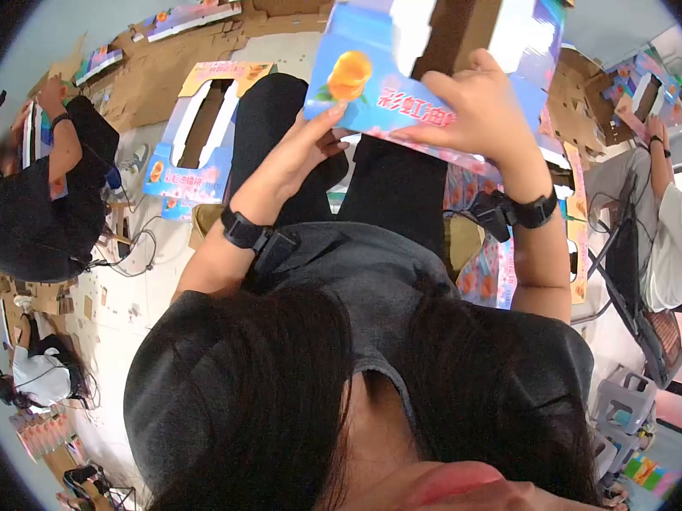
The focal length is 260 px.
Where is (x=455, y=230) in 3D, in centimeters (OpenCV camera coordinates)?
(22.0, -4.8, 46.7)

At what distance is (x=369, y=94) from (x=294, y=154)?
0.323 feet

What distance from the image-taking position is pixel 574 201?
0.524m

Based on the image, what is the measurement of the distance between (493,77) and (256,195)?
0.268 m

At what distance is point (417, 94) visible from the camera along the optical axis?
208mm

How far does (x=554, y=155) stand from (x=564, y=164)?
0.068 m

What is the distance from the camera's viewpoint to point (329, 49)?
18.8cm

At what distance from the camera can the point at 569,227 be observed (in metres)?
0.517

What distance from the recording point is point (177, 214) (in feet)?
1.996

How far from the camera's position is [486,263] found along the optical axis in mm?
570

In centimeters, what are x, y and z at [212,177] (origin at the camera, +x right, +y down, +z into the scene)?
(-28.0, -16.8, 49.9)

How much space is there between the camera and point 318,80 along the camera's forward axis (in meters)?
0.209

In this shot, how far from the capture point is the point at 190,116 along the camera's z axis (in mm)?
503

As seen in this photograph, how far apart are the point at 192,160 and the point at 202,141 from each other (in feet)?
0.168

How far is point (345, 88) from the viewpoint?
8.37 inches

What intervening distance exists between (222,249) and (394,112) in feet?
0.800

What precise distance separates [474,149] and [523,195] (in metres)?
0.069

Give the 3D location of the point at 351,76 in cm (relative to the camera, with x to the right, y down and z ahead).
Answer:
(0.9, -16.9, 20.4)
